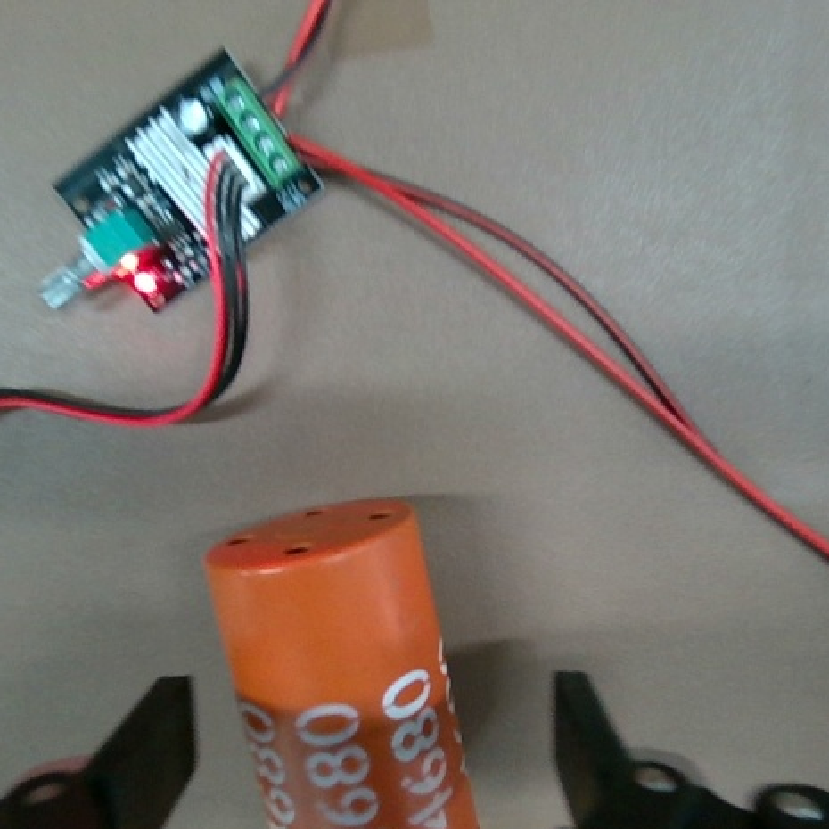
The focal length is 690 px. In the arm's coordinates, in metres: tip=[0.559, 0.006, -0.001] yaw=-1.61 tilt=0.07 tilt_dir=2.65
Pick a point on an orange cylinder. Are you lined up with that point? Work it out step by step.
Orange cylinder: pixel (353, 687)
Going straight down, the gripper lands at: (375, 696)
Offset right in the picture ≈ -0.001 m
Offset up in the picture ≈ 0.019 m
Picture right, in the arm's axes = (cos(yaw), sin(yaw)) = (cos(-1.61), sin(-1.61)) = (-0.039, -0.999)
Picture up, in the arm's axes = (-sin(yaw), cos(yaw)) = (0.999, -0.039)
Move = offset right × picture right + offset up × picture up = -0.001 × (-0.039, -0.999) + 0.019 × (0.999, -0.039) = (0.019, 0.000) m
New position = tip + move = (0.559, 0.006) + (0.019, 0.000) = (0.578, 0.006) m
Length of the move = √(0.019² + 0.000²) = 0.019 m
Lined up (within 0.02 m)? 0.019 < 0.02, so yes
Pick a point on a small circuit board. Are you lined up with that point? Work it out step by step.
Small circuit board: pixel (191, 179)
Going straight down, the gripper lands at: (375, 696)
Offset right in the picture ≈ -0.036 m
Offset up in the picture ≈ 0.120 m
Picture right, in the arm's axes = (cos(yaw), sin(yaw)) = (cos(-1.61), sin(-1.61)) = (-0.039, -0.999)
Picture up, in the arm's axes = (-sin(yaw), cos(yaw)) = (0.999, -0.039)
Move = offset right × picture right + offset up × picture up = -0.036 × (-0.039, -0.999) + 0.120 × (0.999, -0.039) = (0.121, 0.031) m
New position = tip + move = (0.559, 0.006) + (0.121, 0.031) = (0.680, 0.037) m
Length of the move = √(0.121² + 0.031²) = 0.125 m
Lined up (within 0.02 m)? 0.125 ≥ 0.02, so no
